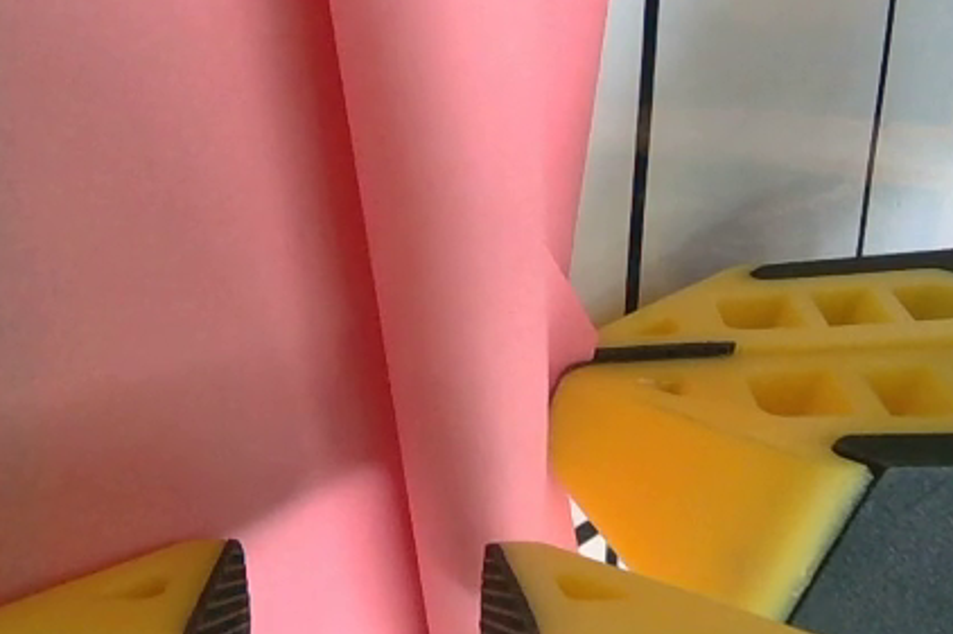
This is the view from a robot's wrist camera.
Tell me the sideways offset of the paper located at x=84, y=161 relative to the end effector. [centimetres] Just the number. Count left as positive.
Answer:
2.4
